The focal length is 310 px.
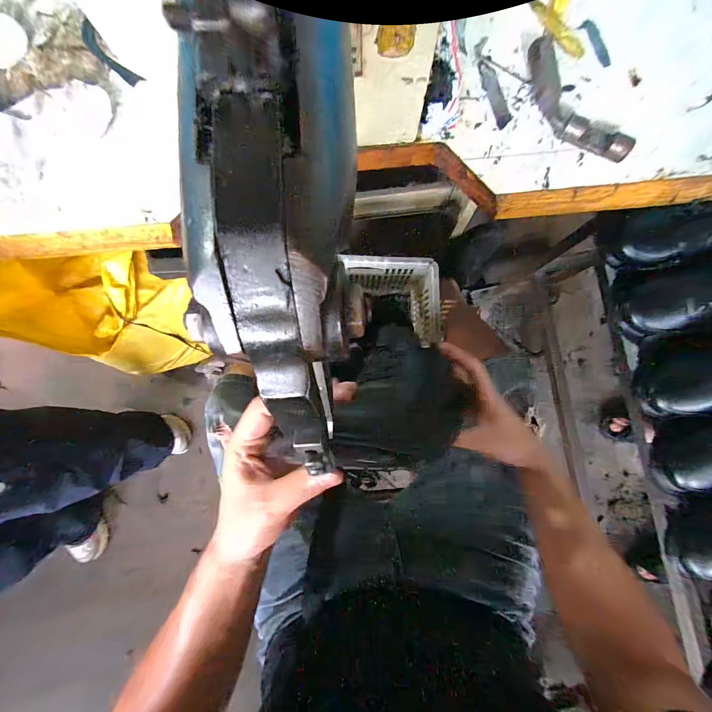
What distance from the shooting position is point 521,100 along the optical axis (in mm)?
368

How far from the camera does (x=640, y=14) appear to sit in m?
0.380

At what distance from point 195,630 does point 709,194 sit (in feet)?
2.339

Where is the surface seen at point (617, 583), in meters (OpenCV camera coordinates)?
(0.275, 0.239, 0.331)

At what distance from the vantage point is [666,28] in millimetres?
376

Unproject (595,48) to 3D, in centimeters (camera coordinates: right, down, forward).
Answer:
(28.1, -36.0, 36.8)

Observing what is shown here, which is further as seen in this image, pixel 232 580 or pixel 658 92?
pixel 658 92

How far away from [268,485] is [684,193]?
0.560 meters

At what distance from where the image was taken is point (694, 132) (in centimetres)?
36.1

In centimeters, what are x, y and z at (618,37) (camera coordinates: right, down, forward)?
(31.6, -38.4, 37.8)

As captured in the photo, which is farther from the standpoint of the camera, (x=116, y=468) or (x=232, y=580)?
(x=116, y=468)

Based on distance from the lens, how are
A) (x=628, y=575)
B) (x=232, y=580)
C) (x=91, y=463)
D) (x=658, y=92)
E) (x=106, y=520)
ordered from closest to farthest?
1. (x=232, y=580)
2. (x=628, y=575)
3. (x=658, y=92)
4. (x=91, y=463)
5. (x=106, y=520)

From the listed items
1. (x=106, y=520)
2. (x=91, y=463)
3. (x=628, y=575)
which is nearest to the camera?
(x=628, y=575)

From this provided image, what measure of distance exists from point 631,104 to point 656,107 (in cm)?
2.7

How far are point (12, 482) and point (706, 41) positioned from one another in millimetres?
1263

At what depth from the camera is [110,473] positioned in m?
0.755

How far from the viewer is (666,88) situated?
36.6 cm

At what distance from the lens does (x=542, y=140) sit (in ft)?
1.195

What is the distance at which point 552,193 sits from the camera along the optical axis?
14.26 inches

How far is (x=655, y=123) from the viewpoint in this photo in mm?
364

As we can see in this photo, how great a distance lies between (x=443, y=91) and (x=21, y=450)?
92.9 cm

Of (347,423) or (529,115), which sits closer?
(529,115)

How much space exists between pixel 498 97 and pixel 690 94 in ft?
0.724
